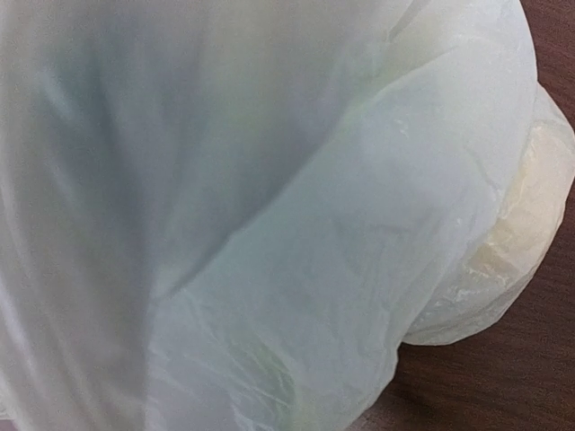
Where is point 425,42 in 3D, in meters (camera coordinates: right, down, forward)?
(0.075, -0.096, 0.141)

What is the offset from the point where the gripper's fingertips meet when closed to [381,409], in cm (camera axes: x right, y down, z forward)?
(4.4, 4.5, 3.6)

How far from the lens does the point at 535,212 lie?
119mm

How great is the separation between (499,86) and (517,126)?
2.5 cm

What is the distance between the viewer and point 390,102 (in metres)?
0.143

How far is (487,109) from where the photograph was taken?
0.131 metres

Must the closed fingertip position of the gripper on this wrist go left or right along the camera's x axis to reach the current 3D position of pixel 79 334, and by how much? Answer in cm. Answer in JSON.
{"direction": "left", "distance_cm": 11.9}

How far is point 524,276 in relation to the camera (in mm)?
116

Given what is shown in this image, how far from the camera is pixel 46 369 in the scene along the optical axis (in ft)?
0.364

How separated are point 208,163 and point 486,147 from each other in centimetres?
14.4

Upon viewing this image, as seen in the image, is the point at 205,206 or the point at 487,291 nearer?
the point at 487,291

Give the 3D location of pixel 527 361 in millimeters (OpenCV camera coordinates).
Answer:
(123, 77, 113)

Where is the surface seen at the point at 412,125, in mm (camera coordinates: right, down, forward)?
(59, -43, 137)

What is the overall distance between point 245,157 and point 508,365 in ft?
0.581

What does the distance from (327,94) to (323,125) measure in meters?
0.018

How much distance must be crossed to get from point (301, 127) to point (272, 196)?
38mm

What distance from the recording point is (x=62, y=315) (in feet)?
0.431

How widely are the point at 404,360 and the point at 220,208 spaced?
0.121 m

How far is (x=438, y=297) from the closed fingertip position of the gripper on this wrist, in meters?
0.072

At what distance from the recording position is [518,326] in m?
0.118

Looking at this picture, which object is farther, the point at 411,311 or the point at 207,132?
the point at 207,132

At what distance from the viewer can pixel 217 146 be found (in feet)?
0.508

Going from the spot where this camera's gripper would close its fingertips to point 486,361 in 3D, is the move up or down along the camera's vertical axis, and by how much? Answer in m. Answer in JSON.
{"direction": "down", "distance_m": 0.020}

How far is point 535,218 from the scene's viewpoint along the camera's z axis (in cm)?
11.9

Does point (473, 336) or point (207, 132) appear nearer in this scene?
point (473, 336)
